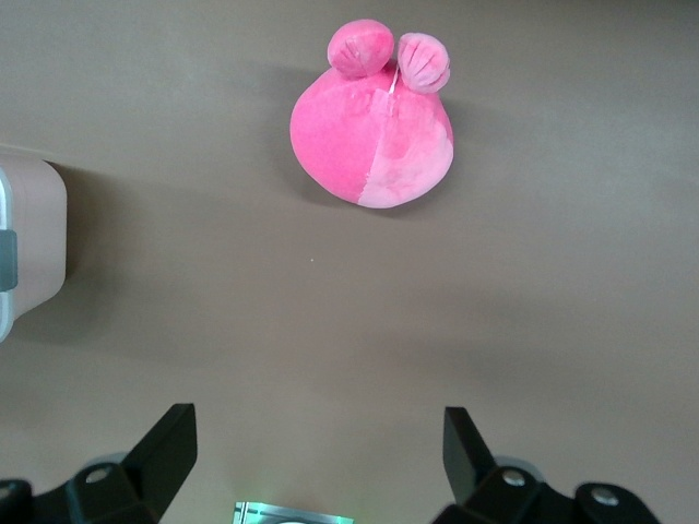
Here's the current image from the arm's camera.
**sideways offset the pink toy vs gripper
Measure in centimetres. Use signs: + is right.**
3.4

**How far should I advance the hand so its fingertips are level with the lid (centimetres)?**
26.9

**What forward advance puts the fingertips level with the pink toy (centimetres)?**
27.2

**how much left or right till im lined up with the lid
Measure in centimetres. Count right as positive.**
-33.3

**As seen by the hand camera, should the hand move up or down to line up on the pink toy?**
up

